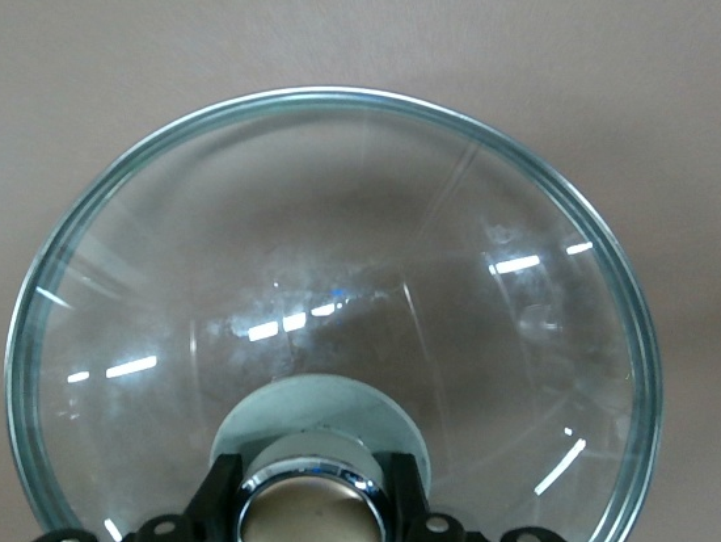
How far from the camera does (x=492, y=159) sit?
211 millimetres

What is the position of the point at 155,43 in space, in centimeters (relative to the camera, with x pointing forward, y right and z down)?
(19.9, -8.1, -8.9)

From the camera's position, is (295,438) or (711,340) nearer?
(295,438)

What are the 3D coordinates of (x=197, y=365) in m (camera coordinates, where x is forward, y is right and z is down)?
(0.237, -0.077, 0.045)

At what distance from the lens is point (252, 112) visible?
0.20m

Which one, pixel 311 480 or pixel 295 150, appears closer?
pixel 311 480

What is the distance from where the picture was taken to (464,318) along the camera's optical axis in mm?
232

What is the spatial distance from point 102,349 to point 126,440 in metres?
0.05

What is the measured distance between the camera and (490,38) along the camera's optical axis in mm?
198

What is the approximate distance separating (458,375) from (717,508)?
16.3cm

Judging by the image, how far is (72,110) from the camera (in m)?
0.21

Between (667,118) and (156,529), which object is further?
(667,118)

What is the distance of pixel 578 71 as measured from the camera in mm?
202

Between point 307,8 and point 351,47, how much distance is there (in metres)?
0.02

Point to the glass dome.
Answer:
(331, 256)

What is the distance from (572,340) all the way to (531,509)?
0.09 meters

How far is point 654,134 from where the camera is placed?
209mm

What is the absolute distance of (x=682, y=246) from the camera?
22.3 cm
